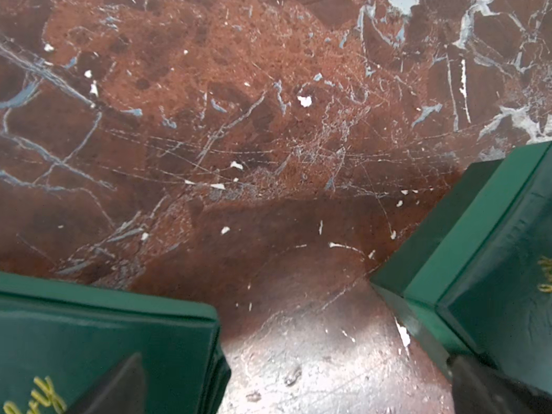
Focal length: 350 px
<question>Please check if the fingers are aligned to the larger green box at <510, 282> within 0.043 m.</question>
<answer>no</answer>
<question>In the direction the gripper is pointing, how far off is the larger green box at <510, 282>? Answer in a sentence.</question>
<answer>Only counting the approach direction, the larger green box at <510, 282> is forward of the fingertip plane by 3.2 cm.</answer>
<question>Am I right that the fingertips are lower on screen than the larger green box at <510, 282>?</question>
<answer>Yes.</answer>
